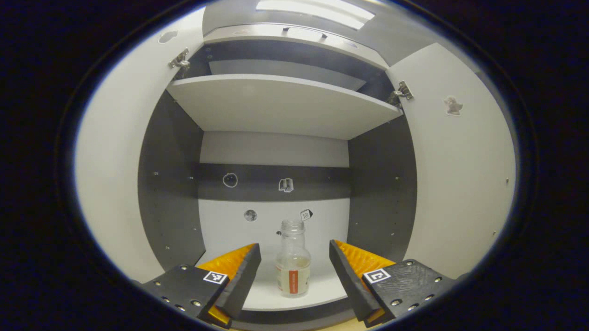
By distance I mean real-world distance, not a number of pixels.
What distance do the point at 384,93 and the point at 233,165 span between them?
519 millimetres

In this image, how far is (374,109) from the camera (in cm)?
29.9

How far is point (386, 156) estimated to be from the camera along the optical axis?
0.35 meters

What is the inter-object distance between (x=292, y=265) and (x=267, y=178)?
11.67 inches

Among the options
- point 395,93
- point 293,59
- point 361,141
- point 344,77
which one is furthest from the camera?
point 361,141

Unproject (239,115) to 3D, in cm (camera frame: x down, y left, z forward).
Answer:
(-14.6, 13.9, 34.1)

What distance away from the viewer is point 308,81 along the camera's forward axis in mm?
239

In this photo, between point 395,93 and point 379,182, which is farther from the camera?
point 379,182

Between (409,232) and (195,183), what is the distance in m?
0.59

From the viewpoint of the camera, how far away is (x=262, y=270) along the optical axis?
1.125ft

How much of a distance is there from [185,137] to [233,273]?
0.36 m

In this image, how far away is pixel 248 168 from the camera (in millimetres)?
434

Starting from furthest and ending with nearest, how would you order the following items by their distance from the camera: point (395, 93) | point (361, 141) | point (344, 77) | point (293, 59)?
point (361, 141)
point (344, 77)
point (293, 59)
point (395, 93)

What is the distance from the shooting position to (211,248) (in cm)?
36.1

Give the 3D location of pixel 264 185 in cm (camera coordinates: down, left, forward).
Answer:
(6.8, 9.1, 43.8)

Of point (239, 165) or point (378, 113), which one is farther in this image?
point (239, 165)

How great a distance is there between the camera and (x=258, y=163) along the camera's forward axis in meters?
0.45

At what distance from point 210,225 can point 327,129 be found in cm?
50.5

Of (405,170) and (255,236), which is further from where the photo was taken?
(255,236)

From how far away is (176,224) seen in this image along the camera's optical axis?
0.22 meters

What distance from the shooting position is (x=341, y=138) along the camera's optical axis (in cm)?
53.4

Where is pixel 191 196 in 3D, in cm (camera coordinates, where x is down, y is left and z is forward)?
(9.8, 28.8, 33.5)

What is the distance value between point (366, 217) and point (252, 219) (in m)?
0.36
